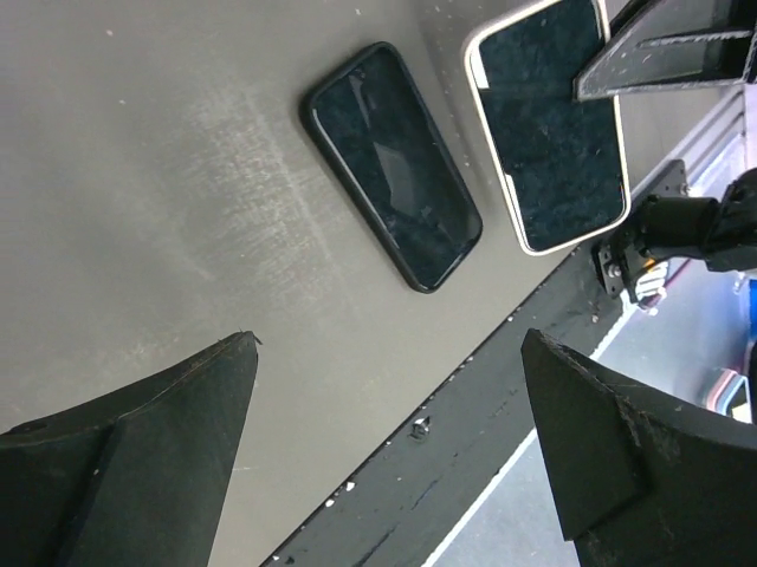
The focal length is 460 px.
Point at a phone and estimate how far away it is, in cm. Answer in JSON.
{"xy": [367, 118], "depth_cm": 26.4}
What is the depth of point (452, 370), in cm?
35.7
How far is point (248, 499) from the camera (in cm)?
26.8
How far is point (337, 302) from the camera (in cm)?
28.5
